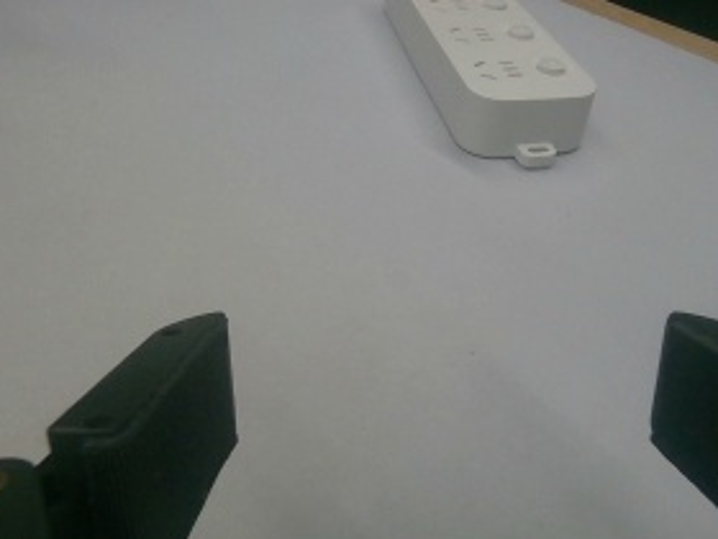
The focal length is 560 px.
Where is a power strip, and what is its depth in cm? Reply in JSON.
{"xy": [509, 85], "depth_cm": 26.2}
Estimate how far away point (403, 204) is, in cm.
24.7
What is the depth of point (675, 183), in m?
0.276
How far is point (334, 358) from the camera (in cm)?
18.7
